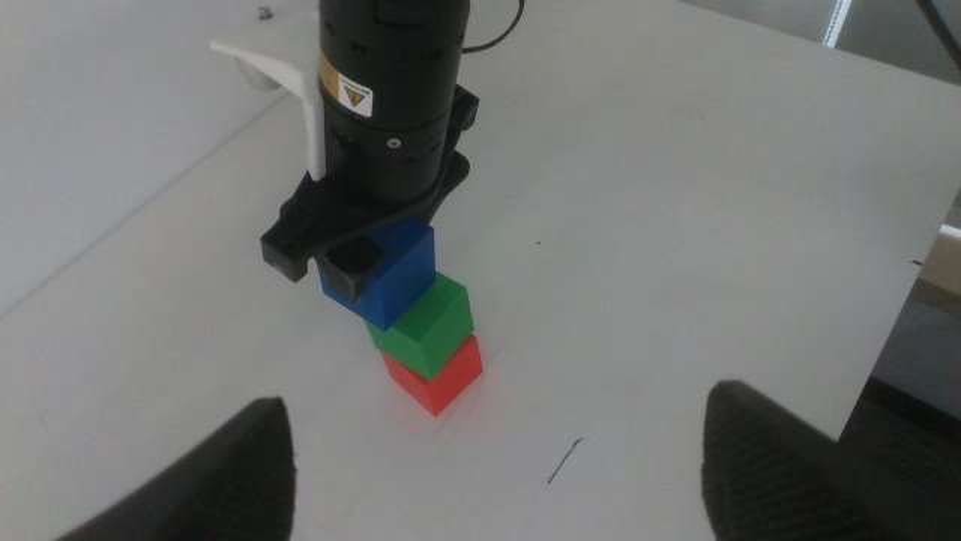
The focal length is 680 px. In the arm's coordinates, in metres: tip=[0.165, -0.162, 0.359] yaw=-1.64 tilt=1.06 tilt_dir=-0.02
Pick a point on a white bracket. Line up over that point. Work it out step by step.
White bracket: at (278, 75)
Going straight down, the gripper lands: below the image
Offset right in the image ≈ -0.097 m
Offset up in the image ≈ 0.209 m
Image right, in the arm's axes = (cos(yaw), sin(yaw)) = (cos(-1.64), sin(-1.64)) = (-0.069, -0.998)
Image up, in the arm's axes = (-sin(yaw), cos(yaw)) = (0.998, -0.069)
Move = offset right × image right + offset up × image up = -0.097 × (-0.069, -0.998) + 0.209 × (0.998, -0.069) = (0.215, 0.082) m
Goal = tip + move = (0.165, -0.162) + (0.215, 0.082) = (0.380, -0.080) m
Distance to move = √(0.215² + 0.082²) = 0.230 m
Lined up before moving (within 0.02 m)? 0.230 ≥ 0.02, so no
